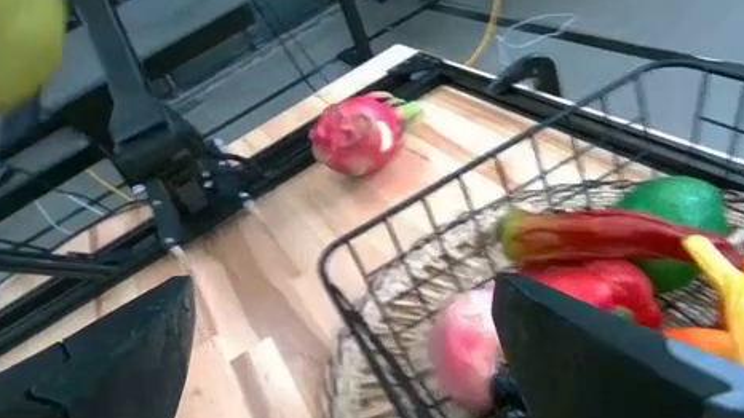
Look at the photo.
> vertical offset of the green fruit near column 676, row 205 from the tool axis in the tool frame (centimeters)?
Down by 6.0 cm.
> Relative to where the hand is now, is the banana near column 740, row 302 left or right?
Right.
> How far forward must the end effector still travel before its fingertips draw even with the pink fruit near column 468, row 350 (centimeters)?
About 16.7 cm.
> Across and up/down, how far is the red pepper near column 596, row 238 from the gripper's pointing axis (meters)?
Right by 0.173 m and down by 0.077 m.
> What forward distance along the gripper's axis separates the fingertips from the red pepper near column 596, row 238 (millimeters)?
About 197 mm.
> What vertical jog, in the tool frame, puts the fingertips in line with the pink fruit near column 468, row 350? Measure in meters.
Down by 0.138 m.
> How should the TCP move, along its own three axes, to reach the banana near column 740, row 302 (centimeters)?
Right by 19.6 cm, down by 7.2 cm and forward by 11.4 cm.
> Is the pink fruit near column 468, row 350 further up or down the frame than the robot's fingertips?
Down.
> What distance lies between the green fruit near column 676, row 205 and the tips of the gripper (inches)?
About 12.6 in.
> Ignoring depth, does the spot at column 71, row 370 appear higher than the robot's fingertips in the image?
No.
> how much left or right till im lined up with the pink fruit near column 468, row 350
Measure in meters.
Right by 0.090 m.
